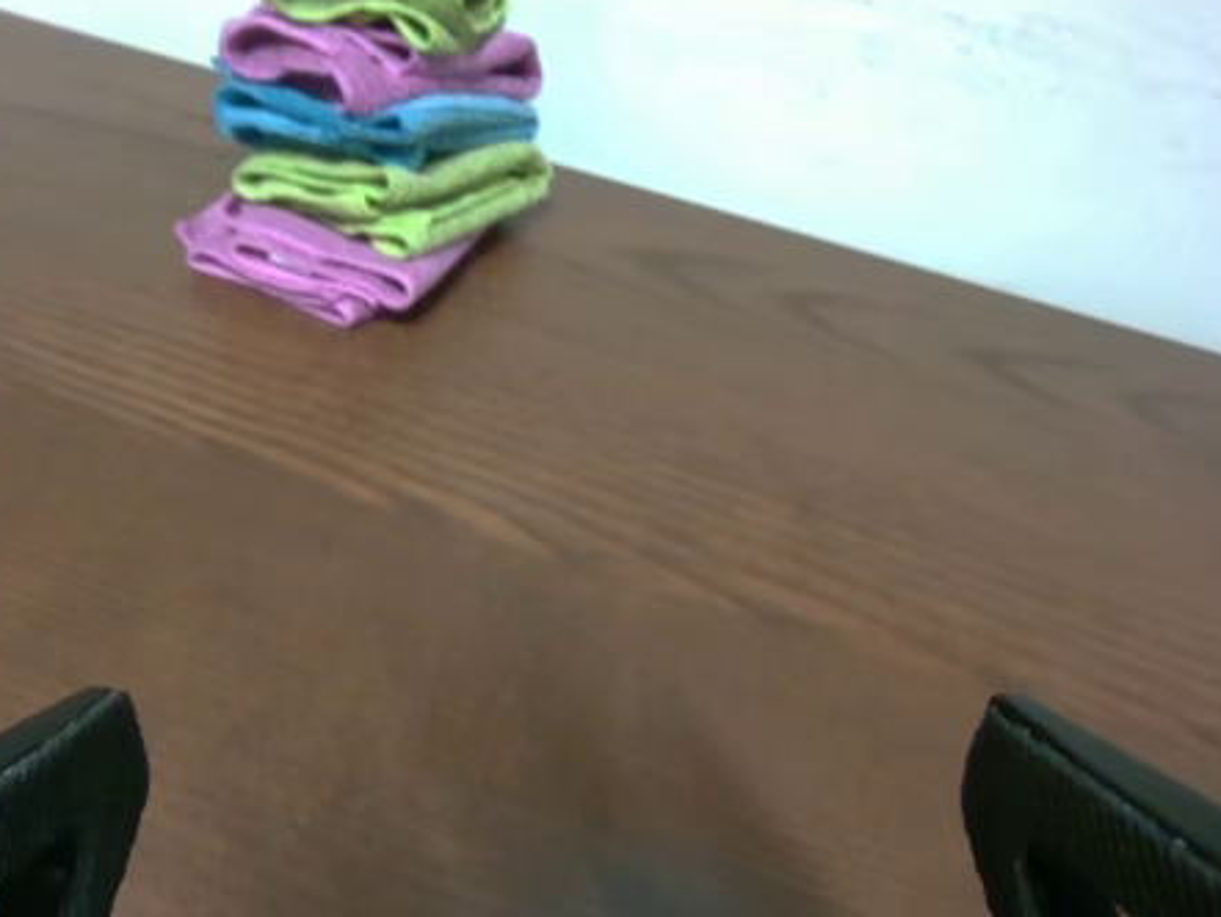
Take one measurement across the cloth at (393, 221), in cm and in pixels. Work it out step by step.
Real size ≈ 4.0 cm
Edge pixels: (391, 166), (395, 255)
Size in the image = √((395 - 391)² + (255 - 166)²) = 89 px
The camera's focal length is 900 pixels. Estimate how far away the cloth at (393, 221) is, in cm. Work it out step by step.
Distance = focal length × real size / size in the image = 900 × 4.0 / 89 = 40.4 cm
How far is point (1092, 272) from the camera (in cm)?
58.7
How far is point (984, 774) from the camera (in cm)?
9.2
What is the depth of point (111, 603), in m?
0.279
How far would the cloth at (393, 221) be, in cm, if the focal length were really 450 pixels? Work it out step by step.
Distance = focal length × real size / size in the image = 450 × 4.0 / 89 = 20.2 cm
